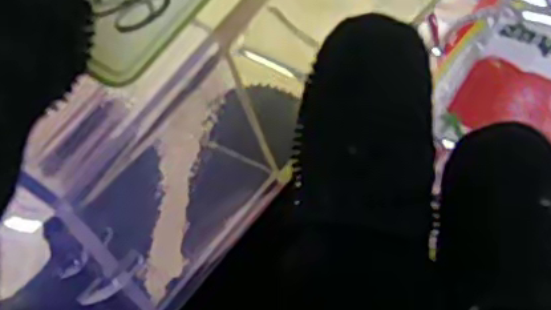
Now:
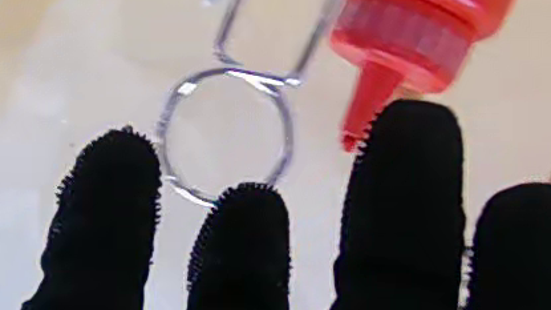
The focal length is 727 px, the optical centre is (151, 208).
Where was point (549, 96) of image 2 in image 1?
out of view
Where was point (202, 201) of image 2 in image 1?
out of view
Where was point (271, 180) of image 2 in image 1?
out of view
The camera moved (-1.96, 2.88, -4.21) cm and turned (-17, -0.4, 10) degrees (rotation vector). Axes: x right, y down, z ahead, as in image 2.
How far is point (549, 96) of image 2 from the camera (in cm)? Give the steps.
Same point in image 1: out of view, so can't triangulate
Depth by eye ≈ 34.4 cm
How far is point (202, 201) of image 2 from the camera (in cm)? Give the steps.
Same point in image 1: out of view, so can't triangulate
Depth by eye ≈ 39.2 cm
